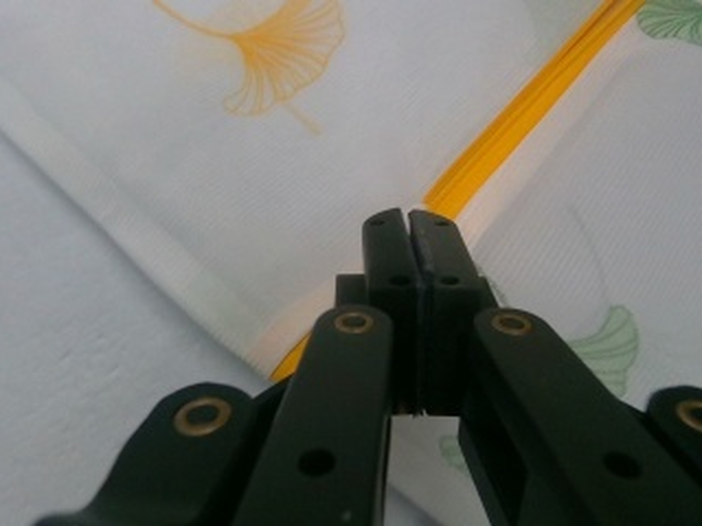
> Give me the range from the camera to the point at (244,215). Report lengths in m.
Somewhere near 0.137 m.
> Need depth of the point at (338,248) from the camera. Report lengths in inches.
Its depth is about 5.3 in.
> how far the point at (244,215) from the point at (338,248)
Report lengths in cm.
It's about 2.9 cm.
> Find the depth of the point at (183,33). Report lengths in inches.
The depth is 6.1 in.
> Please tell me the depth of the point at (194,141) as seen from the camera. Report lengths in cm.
Around 14.4 cm.
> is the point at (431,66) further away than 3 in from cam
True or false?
True
